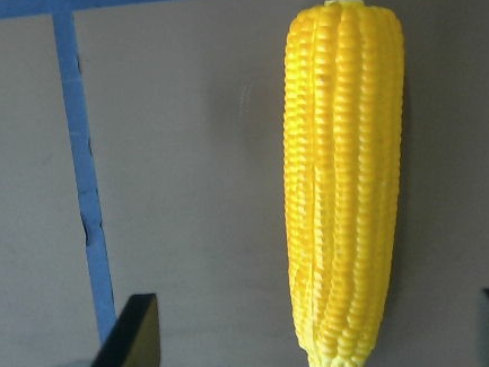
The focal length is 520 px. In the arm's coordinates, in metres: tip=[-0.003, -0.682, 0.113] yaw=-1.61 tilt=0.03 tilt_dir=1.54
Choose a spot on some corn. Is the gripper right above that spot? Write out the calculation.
Corn: at (343, 52)
Going straight down, the gripper lands at: (306, 239)
Offset right in the image ~ 0.015 m
Offset up in the image ~ 0.078 m
Image right, in the arm's axes = (cos(yaw), sin(yaw)) = (cos(-1.61), sin(-1.61)) = (-0.039, -0.999)
Image up, in the arm's axes = (-sin(yaw), cos(yaw)) = (0.999, -0.039)
Move = offset right * image right + offset up * image up = 0.015 * (-0.039, -0.999) + 0.078 * (0.999, -0.039) = (0.077, -0.018) m
Goal = tip + move = (-0.003, -0.682) + (0.077, -0.018) = (0.074, -0.700) m
Distance to move = sqrt(0.077**2 + (-0.018)**2) = 0.079 m
Lined up (within 0.02 m)? 0.079 >= 0.02, so no
